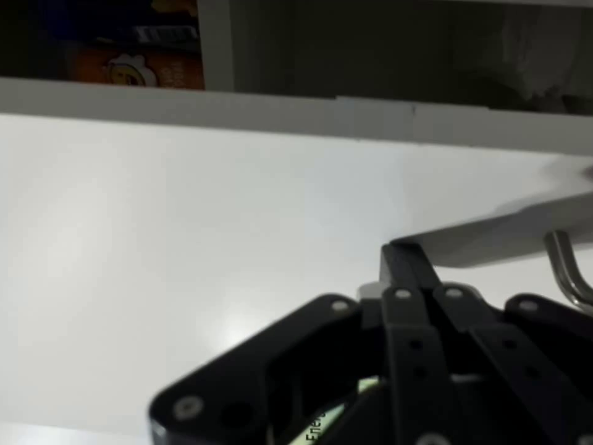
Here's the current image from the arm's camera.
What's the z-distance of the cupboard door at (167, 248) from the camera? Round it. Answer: About 18 cm.
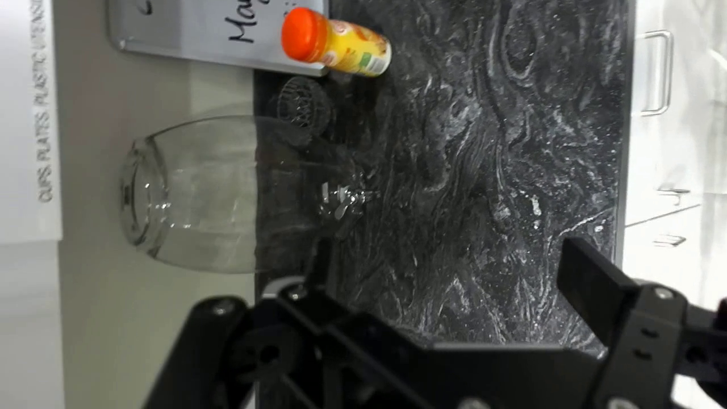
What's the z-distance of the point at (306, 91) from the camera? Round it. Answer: About 79 cm.
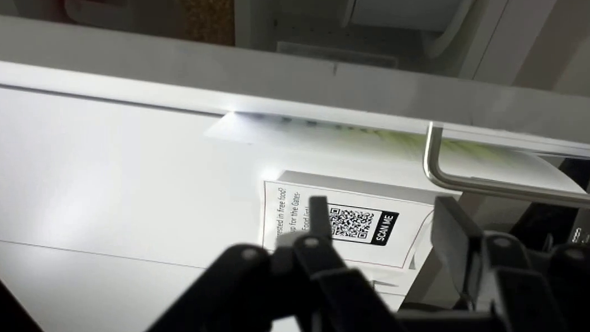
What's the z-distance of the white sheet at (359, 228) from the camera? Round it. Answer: About 67 cm.
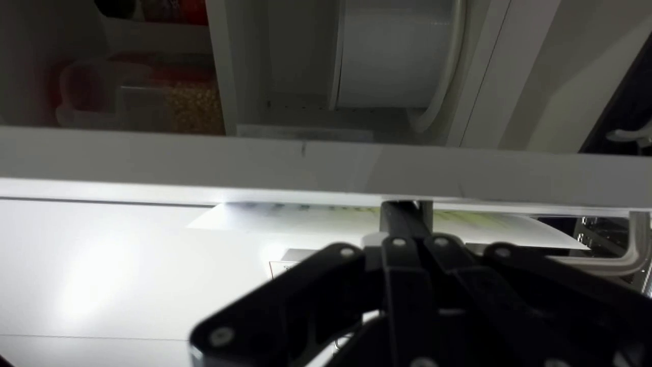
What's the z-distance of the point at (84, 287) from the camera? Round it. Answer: About 65 cm.
